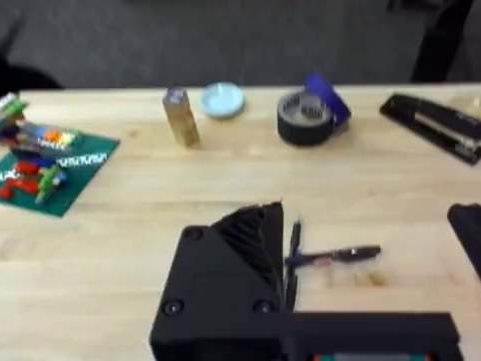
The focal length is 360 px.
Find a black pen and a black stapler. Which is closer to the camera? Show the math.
Black pen: pixel (294, 250), depth ≈ 47.0 cm
Black stapler: pixel (450, 128), depth ≈ 56.4 cm
Comparison: 47.0 < 56.4
Closer to the camera: black pen
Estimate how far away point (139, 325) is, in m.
0.42
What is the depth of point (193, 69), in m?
2.33
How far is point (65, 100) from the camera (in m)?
0.68
